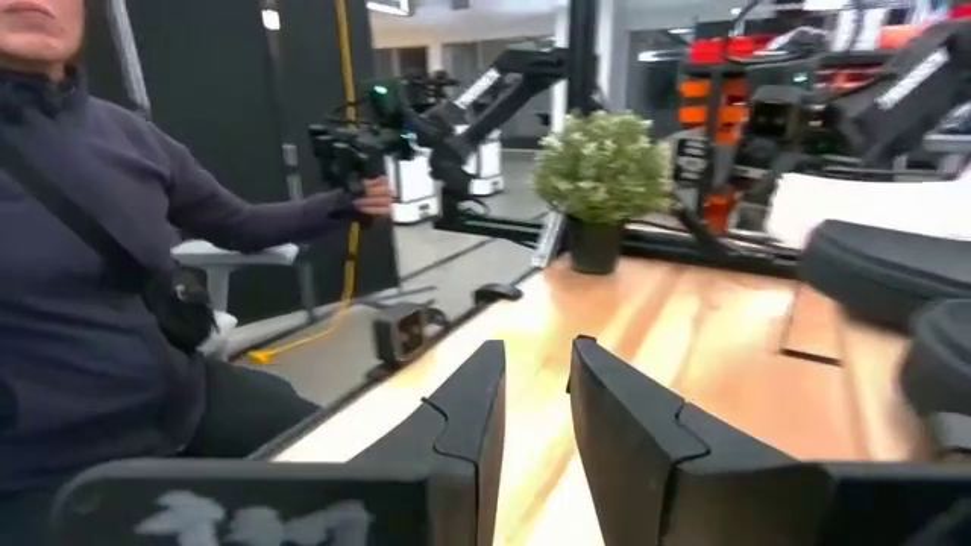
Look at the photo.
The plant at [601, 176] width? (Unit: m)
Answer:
~0.17 meters
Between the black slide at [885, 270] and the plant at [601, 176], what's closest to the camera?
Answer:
The black slide
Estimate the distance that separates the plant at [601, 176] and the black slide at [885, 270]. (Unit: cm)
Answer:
~42 centimeters
